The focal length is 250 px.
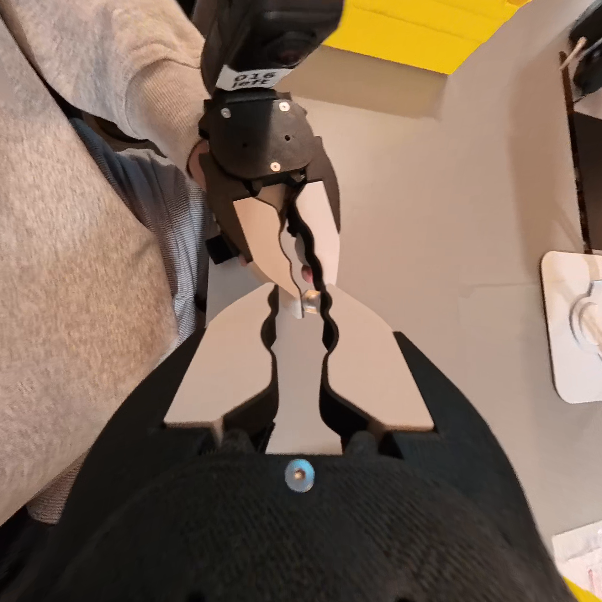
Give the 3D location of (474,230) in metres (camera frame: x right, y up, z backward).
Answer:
(0.251, 0.102, -0.365)

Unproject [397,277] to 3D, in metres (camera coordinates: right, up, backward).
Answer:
(0.124, 0.031, -0.326)

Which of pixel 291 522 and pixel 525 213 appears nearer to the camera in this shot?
pixel 291 522

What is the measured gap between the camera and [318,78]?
32.9 centimetres

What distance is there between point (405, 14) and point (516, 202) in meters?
0.29

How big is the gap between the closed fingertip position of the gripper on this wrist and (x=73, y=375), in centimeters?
19.9

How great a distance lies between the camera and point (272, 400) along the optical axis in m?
0.07

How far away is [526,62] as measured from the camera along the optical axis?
1.422 feet

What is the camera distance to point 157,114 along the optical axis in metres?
0.20

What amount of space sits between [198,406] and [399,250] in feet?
1.06

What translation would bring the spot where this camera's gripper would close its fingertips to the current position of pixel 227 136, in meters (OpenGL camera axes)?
(-0.046, 0.096, -0.013)

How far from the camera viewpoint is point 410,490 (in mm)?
49

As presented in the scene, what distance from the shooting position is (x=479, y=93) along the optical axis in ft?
1.31

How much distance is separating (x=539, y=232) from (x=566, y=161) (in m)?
0.15

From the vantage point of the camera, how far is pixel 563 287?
38.8 cm

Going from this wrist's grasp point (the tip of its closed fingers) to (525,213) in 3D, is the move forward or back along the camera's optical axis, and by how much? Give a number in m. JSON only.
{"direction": "forward", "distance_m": 0.247}

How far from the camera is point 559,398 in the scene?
0.37m

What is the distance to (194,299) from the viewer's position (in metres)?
0.36

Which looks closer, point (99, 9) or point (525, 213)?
point (99, 9)

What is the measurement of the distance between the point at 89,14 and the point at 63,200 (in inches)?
5.37

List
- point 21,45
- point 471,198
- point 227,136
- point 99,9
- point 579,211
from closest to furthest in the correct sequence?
point 227,136 < point 99,9 < point 21,45 < point 471,198 < point 579,211

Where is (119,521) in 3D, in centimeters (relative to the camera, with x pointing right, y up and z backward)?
(-3.2, -3.8, -4.4)

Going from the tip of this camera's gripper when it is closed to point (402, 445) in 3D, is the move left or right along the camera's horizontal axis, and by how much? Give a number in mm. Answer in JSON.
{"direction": "right", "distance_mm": 24}

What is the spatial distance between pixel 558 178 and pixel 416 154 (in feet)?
0.90

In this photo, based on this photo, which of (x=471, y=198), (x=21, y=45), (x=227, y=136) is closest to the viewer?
(x=227, y=136)

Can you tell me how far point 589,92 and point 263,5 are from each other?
0.71 metres

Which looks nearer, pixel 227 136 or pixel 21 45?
pixel 227 136
